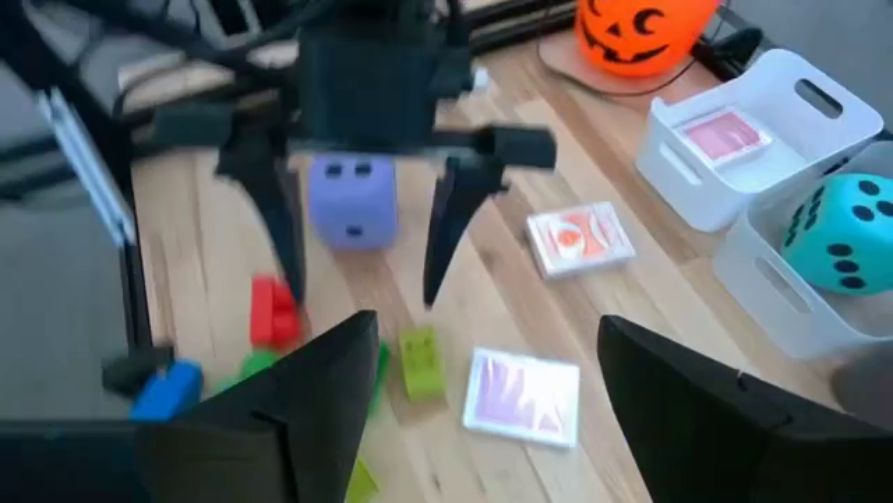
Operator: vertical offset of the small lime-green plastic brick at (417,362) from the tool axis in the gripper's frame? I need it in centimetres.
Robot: 17.1cm down
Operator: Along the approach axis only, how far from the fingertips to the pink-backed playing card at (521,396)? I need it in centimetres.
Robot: about 21.6cm
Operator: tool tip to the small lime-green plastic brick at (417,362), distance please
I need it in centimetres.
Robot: about 29.6cm
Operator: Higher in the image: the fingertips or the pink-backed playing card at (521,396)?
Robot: the fingertips
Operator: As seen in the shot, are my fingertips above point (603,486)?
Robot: yes
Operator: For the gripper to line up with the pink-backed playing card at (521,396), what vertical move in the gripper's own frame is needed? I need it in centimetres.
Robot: 18.8cm down
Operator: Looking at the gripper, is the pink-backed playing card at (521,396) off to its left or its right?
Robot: right
